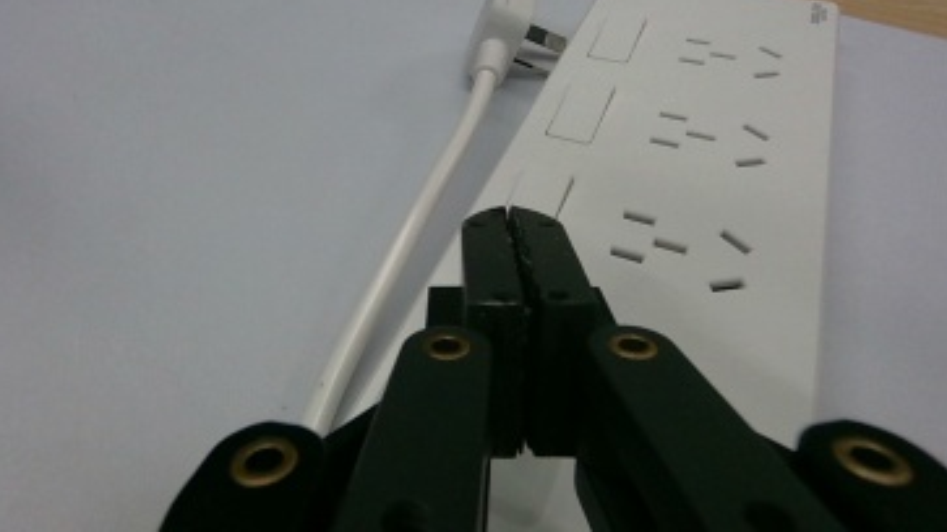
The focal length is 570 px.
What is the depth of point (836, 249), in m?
0.165
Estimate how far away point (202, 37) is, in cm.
27.9
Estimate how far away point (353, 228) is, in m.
0.185
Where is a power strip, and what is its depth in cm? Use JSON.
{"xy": [669, 149], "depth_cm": 16.1}
